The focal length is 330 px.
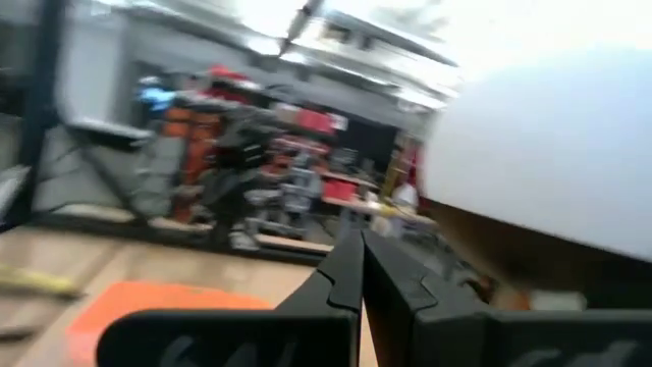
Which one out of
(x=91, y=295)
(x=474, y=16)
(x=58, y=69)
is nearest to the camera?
(x=91, y=295)

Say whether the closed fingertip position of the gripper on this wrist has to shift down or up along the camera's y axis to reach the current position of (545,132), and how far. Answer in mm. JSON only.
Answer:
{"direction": "up", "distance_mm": 52}

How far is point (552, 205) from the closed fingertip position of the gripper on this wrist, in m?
0.156

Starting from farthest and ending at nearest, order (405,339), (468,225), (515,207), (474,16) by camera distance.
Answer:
(474,16) → (468,225) → (515,207) → (405,339)

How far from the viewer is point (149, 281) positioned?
1.718ft

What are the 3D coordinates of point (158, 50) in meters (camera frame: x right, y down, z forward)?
(-2.165, -1.728, 4.193)

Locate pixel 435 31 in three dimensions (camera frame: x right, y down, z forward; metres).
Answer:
(1.267, -1.812, 3.854)

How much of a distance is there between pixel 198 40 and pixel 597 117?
4.809 metres

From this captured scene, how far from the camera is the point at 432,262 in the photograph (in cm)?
363.7

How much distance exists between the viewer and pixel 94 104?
13.627 ft

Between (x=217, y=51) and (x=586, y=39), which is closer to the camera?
(x=586, y=39)

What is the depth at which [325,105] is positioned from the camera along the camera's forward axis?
4.438 meters

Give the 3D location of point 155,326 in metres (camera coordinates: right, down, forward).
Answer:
(-0.018, 0.015, 0.035)

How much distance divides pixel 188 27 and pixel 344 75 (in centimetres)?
209.3

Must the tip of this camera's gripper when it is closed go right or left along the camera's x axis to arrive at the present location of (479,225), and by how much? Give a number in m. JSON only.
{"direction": "right", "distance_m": 0.096}

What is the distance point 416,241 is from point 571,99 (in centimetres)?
408.1

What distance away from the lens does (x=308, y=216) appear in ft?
7.913

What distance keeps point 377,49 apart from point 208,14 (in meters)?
2.214

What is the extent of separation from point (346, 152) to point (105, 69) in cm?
325.8

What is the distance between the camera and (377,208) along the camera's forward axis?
2.552 meters

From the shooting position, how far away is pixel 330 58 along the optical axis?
434.6 cm

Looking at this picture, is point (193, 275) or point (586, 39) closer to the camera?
point (586, 39)

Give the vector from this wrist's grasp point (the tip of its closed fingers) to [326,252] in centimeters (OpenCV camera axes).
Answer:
(-1.3, 15.5, 75.1)

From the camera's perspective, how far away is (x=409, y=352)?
6.1 centimetres

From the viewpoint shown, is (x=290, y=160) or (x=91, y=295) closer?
(x=91, y=295)

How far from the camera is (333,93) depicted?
14.559 ft

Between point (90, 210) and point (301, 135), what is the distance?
5.662 feet
